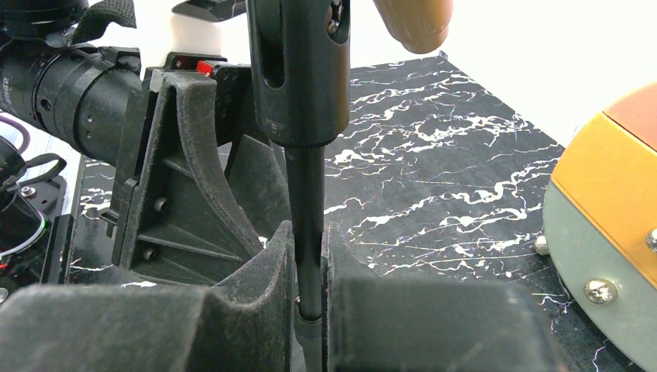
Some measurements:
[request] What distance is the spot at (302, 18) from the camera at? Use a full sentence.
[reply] The image puts the spot at (302, 18) at a depth of 7.5 centimetres.
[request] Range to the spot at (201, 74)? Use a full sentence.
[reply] Measured from the camera, the spot at (201, 74) is 14.6 centimetres away.
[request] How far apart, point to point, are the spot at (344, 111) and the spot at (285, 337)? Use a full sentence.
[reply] Measured point to point, the spot at (344, 111) and the spot at (285, 337) are 7.0 centimetres apart.
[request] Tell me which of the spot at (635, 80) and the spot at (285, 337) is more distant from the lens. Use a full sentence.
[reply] Checking the spot at (635, 80) against the spot at (285, 337), the farther from the camera turns out to be the spot at (635, 80).
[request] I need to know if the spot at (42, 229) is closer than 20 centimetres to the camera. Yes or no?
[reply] no
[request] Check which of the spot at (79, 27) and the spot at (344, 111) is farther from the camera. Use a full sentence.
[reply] In terms of distance to the camera, between the spot at (79, 27) and the spot at (344, 111) the larger belongs to the spot at (79, 27).
